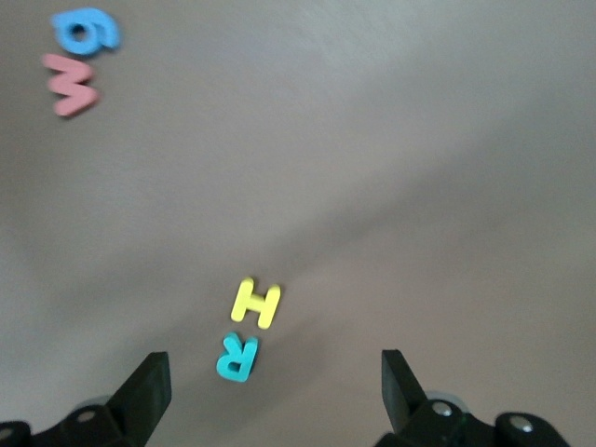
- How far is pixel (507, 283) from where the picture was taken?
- Roughly 28.1 cm from the viewpoint.
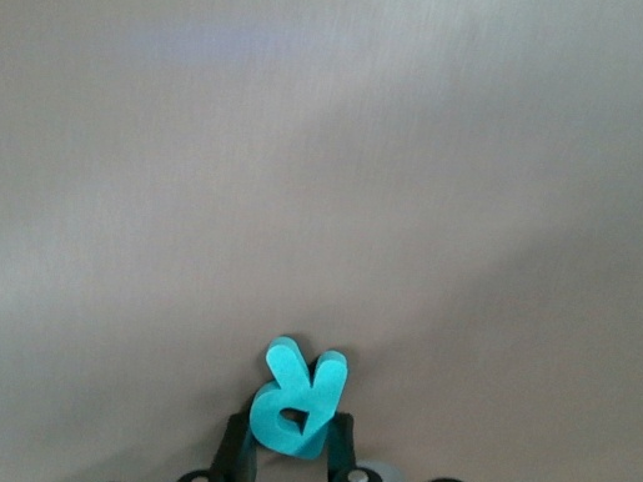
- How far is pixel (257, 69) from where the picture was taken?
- Roughly 14.7 cm from the viewpoint.
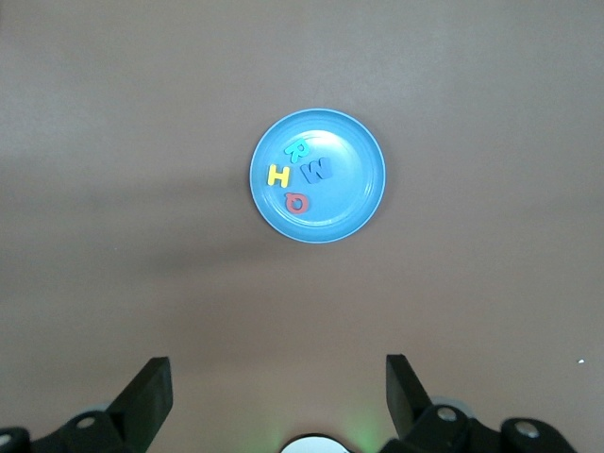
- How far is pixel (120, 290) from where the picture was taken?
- Roughly 60.6 cm from the viewpoint.
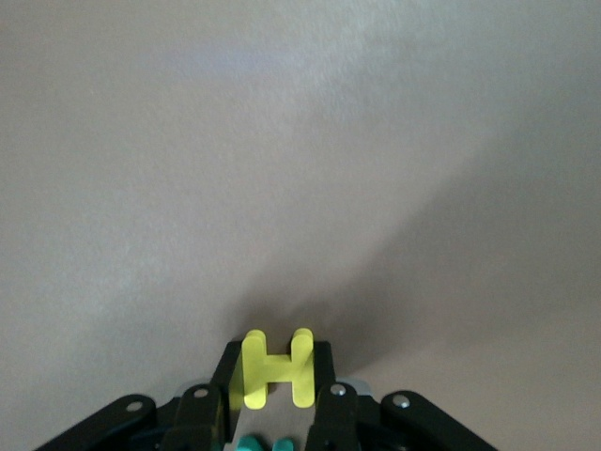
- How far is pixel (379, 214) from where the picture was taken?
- Roughly 15.2 cm from the viewpoint.
